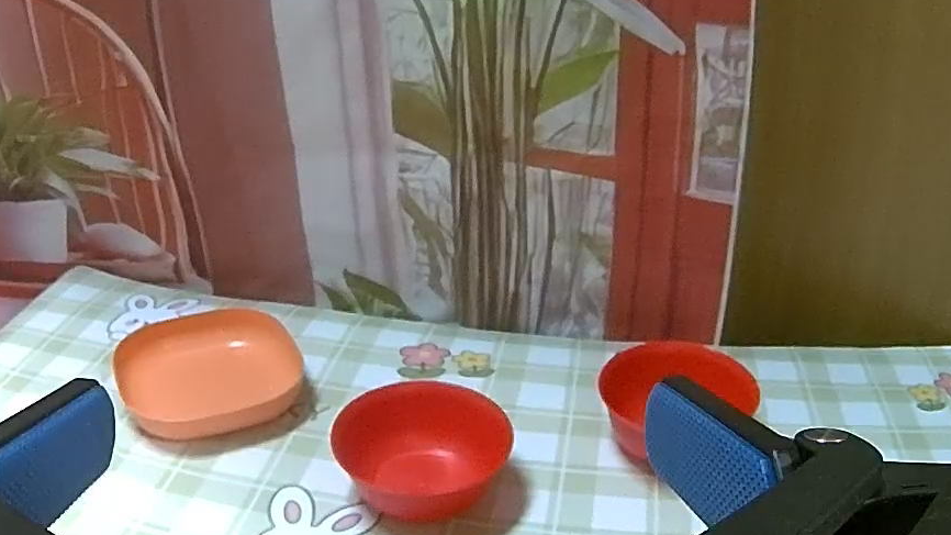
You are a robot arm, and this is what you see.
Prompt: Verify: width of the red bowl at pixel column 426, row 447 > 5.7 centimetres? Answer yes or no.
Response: Yes

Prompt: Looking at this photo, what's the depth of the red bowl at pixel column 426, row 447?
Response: 55.6 centimetres

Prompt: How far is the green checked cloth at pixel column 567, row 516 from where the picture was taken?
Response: 49.7 centimetres

